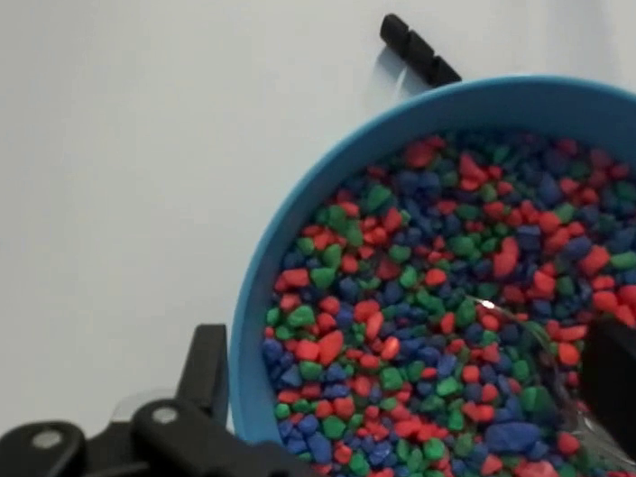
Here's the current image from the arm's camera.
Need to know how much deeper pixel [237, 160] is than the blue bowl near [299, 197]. by 0.065 metres
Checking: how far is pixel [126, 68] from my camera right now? 0.252 metres or so.
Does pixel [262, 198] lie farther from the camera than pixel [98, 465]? yes
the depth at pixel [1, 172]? The depth is 0.252 metres.
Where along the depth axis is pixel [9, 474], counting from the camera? Estimated at 0.095 metres.
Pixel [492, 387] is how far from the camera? Roughly 0.221 metres from the viewpoint.
